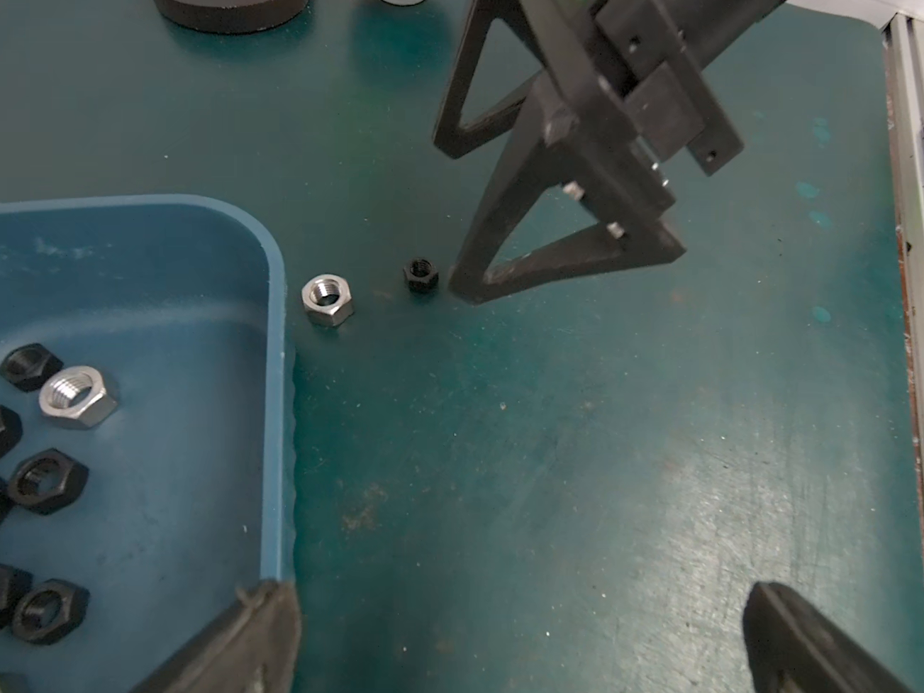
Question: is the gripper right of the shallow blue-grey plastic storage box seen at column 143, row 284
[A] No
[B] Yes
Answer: B

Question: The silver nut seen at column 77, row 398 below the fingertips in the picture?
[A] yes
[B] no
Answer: B

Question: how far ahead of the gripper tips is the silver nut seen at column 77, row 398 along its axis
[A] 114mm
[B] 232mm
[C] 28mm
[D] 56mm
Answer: A

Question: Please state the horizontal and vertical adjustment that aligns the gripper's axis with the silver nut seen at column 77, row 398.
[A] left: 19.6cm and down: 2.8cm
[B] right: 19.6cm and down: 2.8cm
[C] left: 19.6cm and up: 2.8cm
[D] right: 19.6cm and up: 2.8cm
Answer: A

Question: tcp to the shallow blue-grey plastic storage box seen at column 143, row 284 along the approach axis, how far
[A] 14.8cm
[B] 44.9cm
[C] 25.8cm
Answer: A

